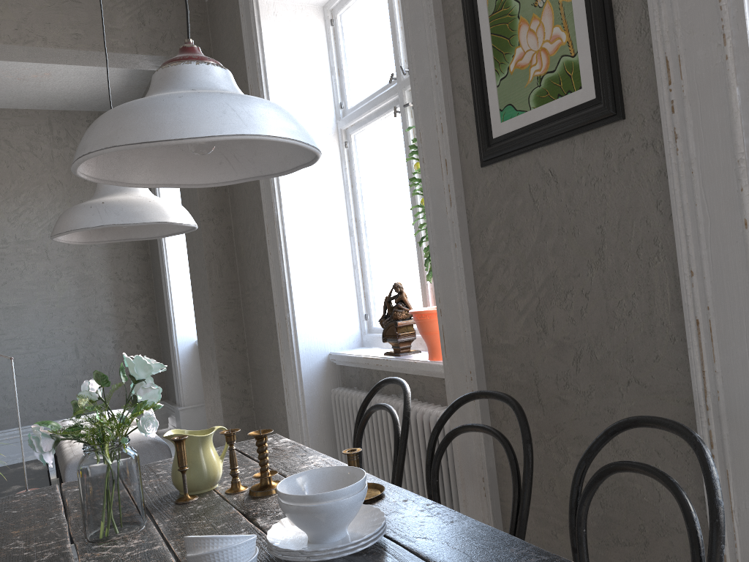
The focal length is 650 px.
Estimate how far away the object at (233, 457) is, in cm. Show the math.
Endpoints: (230, 428), (236, 493)
Actual size: about 17.5 cm
Apparent size = sqrt((236 - 230)^2 + (493 - 428)^2) = 65 px
Distance from the camera = focal length * actual size / apparent size = 650 * 17.5 / 65 = 175.0 cm
